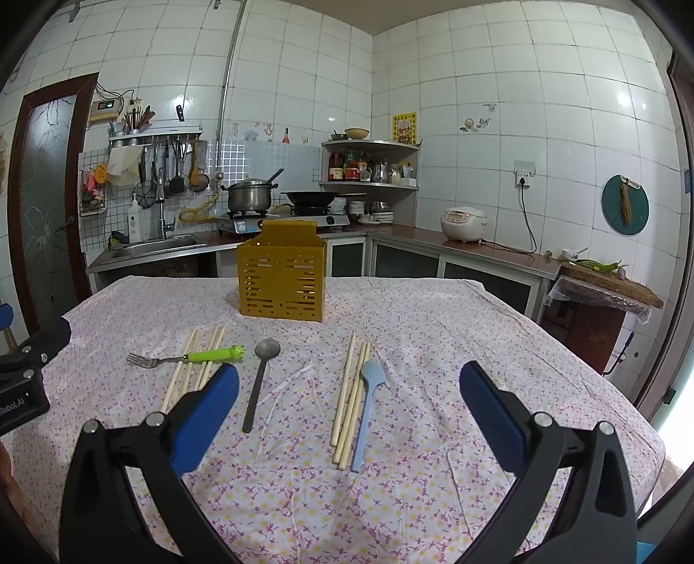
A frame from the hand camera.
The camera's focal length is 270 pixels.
Find the depth of the tablecloth located at [434, 330]. Tell me briefly. Close to 44.8 centimeters.
Between the yellow holder located at [282, 282] and the blue spoon located at [368, 408], what's closest to the camera? Tell me briefly. The blue spoon, it seems.
Tell me the distance from the viewpoint to the point at [204, 313]. Tell me briefly. 44.9 centimeters, roughly.
Which one is closer up, the point at [518, 344] or the point at [193, 412]? Tell me briefly. Looks like the point at [193, 412].
Which sits in front relative to the camera, the point at [333, 260] or the point at [352, 181]? Answer in a sentence. The point at [333, 260] is nearer.
Hey, which is nearer the camera, the point at [320, 413] or the point at [292, 189]? Tell me briefly. The point at [320, 413], I think.
